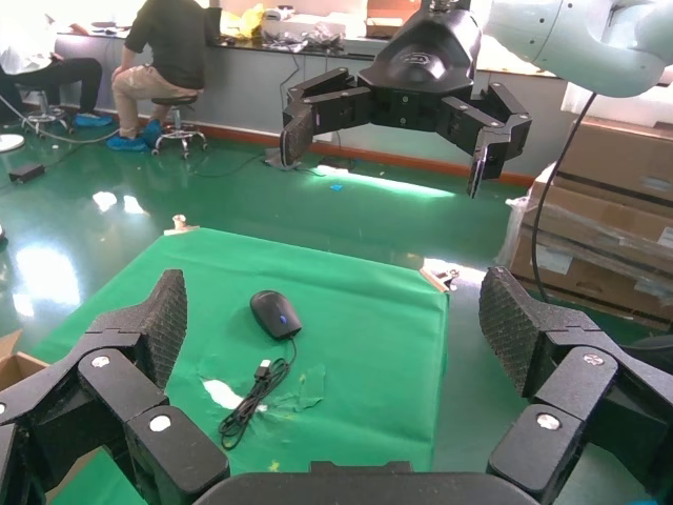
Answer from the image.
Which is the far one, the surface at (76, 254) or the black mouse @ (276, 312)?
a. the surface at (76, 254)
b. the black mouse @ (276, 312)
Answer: a.
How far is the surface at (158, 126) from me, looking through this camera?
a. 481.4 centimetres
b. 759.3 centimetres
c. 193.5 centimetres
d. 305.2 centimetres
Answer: d.
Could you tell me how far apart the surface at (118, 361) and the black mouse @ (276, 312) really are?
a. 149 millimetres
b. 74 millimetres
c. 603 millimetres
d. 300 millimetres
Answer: c.
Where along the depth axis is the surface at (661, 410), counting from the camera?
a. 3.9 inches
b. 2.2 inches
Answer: a.
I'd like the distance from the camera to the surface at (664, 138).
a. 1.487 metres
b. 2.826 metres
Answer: a.
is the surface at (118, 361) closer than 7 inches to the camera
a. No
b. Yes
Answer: b.
